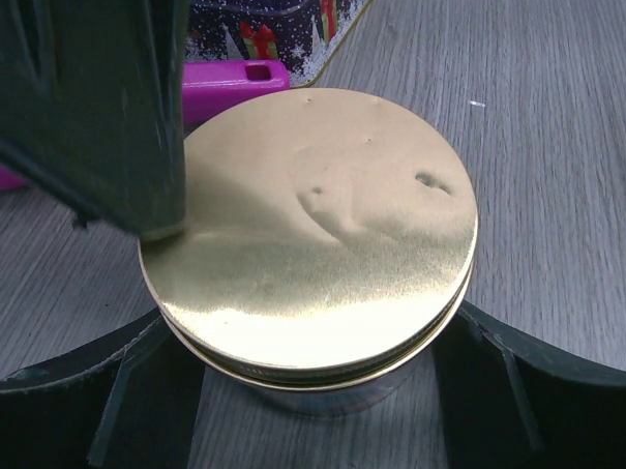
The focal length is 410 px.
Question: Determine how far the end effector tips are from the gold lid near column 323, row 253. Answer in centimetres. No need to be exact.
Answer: 6 centimetres

